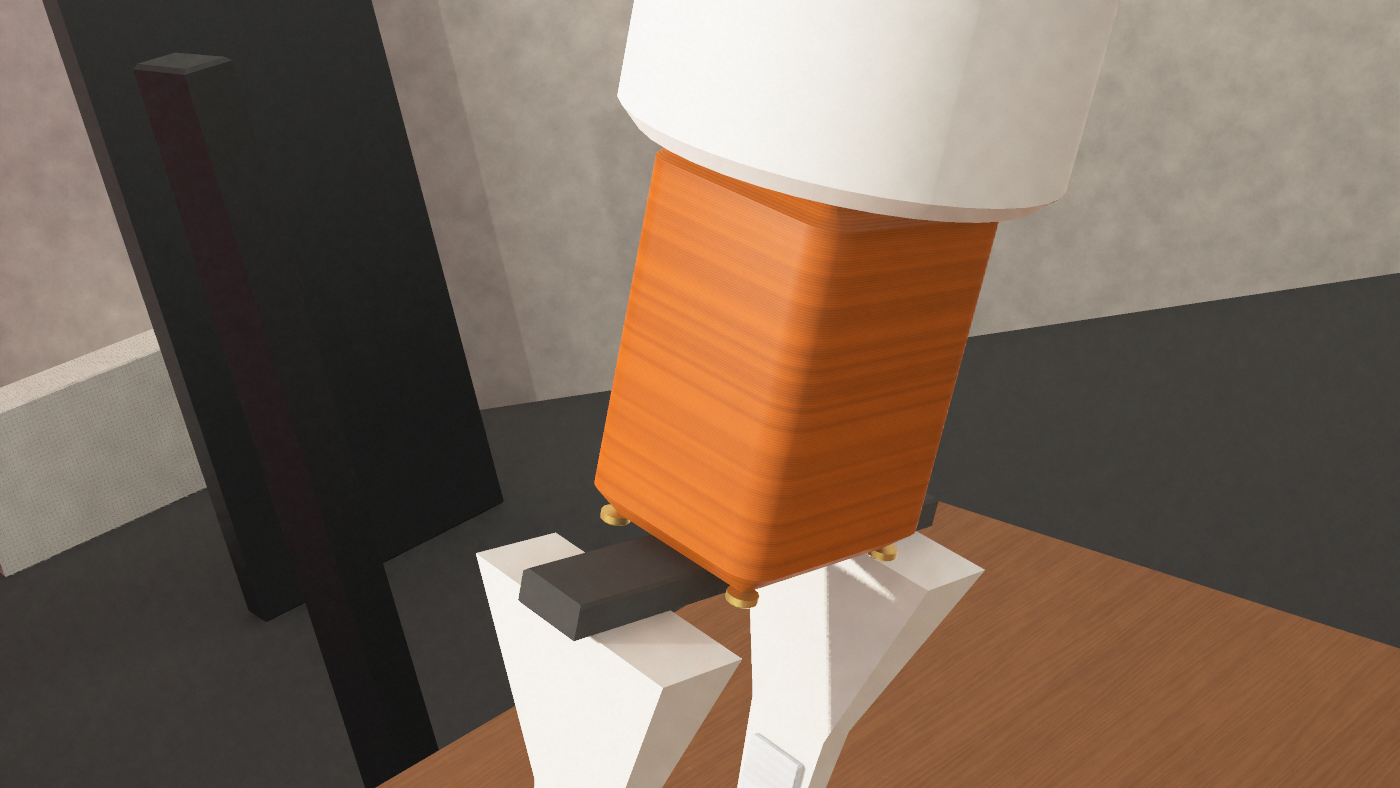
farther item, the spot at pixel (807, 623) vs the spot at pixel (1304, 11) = The spot at pixel (1304, 11)
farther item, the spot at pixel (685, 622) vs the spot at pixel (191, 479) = The spot at pixel (191, 479)
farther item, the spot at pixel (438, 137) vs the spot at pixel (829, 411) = The spot at pixel (438, 137)
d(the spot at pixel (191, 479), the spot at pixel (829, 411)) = 3364 millimeters
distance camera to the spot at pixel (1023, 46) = 216 millimeters
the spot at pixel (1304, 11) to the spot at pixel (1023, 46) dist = 3165 millimeters
